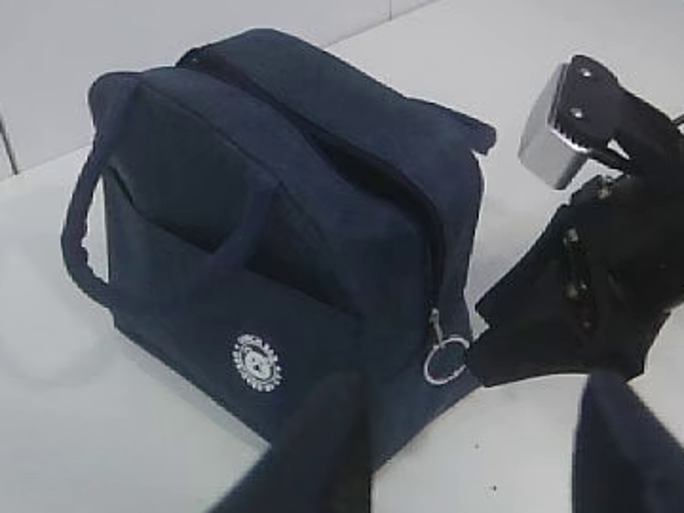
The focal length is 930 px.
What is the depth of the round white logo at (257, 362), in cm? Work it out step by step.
True span ~ 3.5 cm
Endpoints: (243, 334), (271, 390)
Apparent span = sqrt((271 - 243)**2 + (390 - 334)**2) = 63 px
Distance from the camera = focal length * true span / apparent span = 930 * 3.5 / 63 = 51.7 cm
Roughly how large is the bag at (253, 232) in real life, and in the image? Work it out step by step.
True span ~ 21.2 cm
Endpoints: (73, 196), (466, 275)
Apparent span = sqrt((466 - 73)**2 + (275 - 196)**2) = 401 px
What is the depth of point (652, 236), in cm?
43.3
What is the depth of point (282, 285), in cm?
45.9
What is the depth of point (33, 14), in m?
0.671
